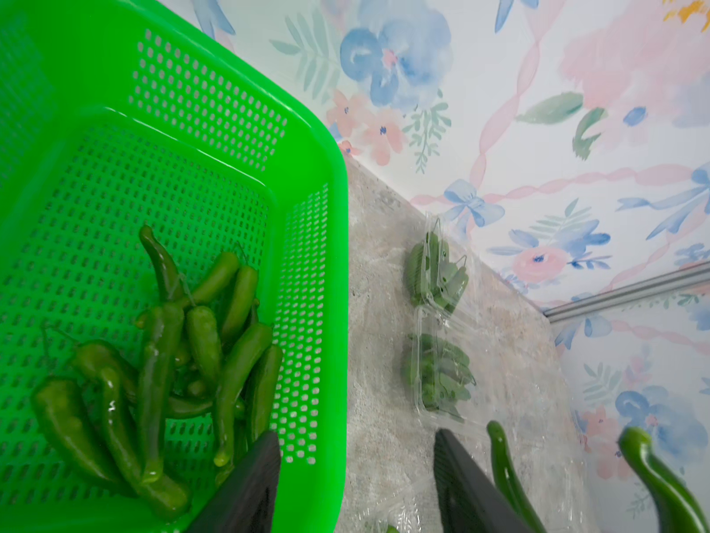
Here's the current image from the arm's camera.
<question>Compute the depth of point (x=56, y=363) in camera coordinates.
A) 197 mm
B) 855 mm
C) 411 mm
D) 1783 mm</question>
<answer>A)</answer>
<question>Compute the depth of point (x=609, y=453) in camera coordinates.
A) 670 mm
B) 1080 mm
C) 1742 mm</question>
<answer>A)</answer>
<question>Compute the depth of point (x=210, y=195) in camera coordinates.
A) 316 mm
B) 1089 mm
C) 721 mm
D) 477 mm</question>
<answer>A)</answer>
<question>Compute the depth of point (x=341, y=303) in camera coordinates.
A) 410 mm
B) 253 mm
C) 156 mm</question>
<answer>B)</answer>
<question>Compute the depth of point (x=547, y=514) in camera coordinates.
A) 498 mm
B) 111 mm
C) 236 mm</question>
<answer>A)</answer>
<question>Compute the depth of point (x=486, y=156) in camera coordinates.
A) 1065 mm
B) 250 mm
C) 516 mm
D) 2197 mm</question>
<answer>C)</answer>
